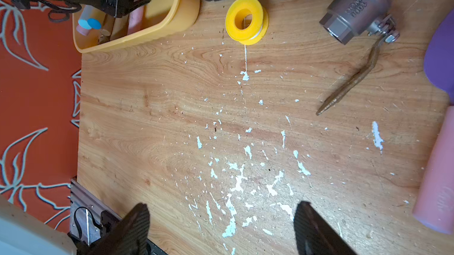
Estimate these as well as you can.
If the image is read out row by row starting from the top, is the purple shovel seen at (451,59) reached before the pink handle seen at (437,205)? Yes.
Compared with the purple shovel seen at (451,59), does the pink handle seen at (437,205) have more room between it and the photo's bottom edge? No.
Which vertical edge of the picture, left or right, is nearest to the purple shovel seen at (451,59)? Right.
